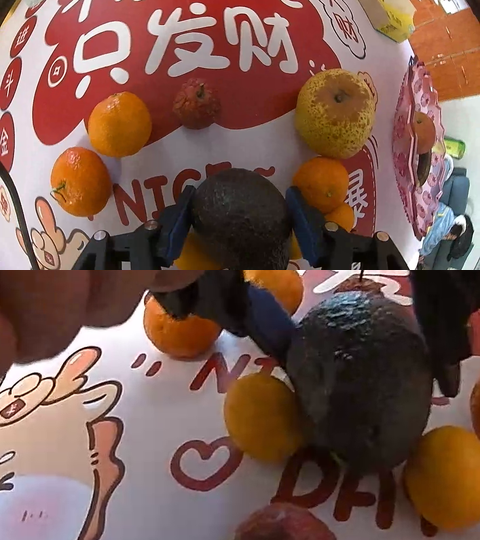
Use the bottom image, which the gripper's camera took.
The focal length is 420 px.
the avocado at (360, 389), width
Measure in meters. 0.048 m.
